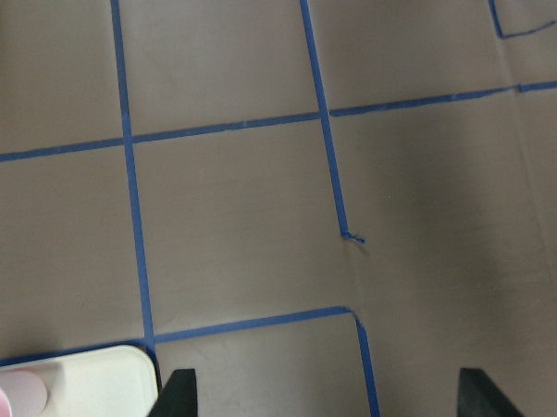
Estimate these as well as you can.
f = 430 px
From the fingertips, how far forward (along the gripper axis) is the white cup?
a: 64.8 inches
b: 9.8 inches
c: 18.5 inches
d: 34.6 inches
b
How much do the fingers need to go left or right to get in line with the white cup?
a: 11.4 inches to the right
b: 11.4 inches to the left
b
